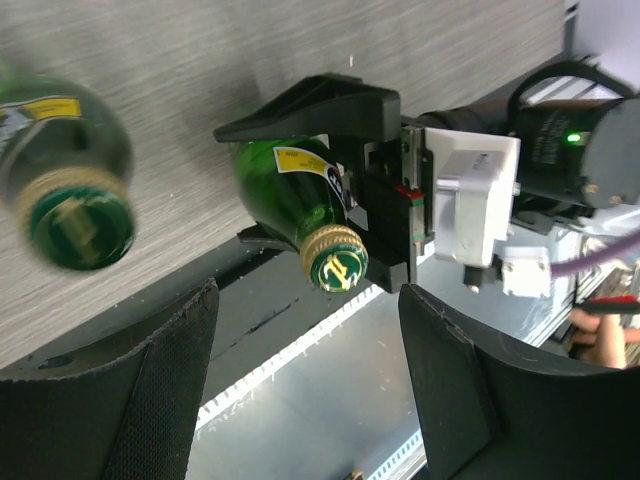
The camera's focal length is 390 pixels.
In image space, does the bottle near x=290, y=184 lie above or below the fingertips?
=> Above.
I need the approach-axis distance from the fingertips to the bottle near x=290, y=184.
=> 7.3 centimetres forward.
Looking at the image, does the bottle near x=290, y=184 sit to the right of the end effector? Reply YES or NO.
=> NO.
